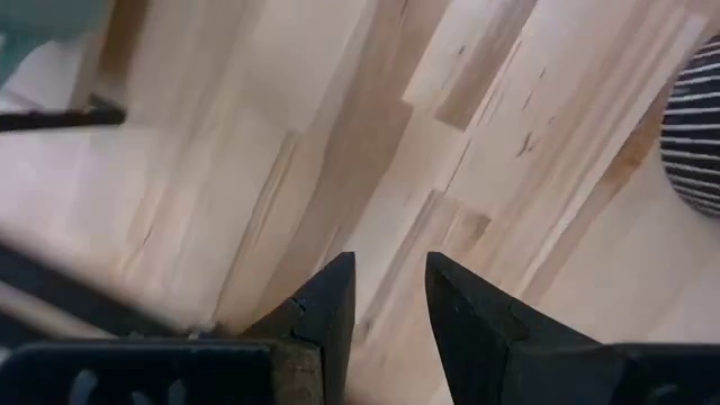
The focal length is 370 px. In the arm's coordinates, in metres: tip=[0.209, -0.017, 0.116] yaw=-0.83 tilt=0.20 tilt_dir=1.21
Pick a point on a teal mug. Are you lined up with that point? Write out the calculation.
Teal mug: pixel (38, 21)
Where the gripper would land: (397, 201)
Error right in the picture ≈ -0.161 m
Error up in the picture ≈ 0.090 m
Picture right, in the arm's axes = (cos(yaw), sin(yaw)) = (cos(-0.83), sin(-0.83)) = (0.675, -0.738)
Picture up, in the arm's axes = (-sin(yaw), cos(yaw)) = (0.738, 0.675)
Move = error right * picture right + error up * picture up = -0.161 * (0.675, -0.738) + 0.090 * (0.738, 0.675) = (-0.042, 0.180) m
New position = tip + move = (0.209, -0.017) + (-0.042, 0.180) = (0.167, 0.163) m
Distance to move = sqrt((-0.042)^2 + 0.180^2) = 0.185 m
Lined up (within 0.02 m)? 0.185 >= 0.02, so no
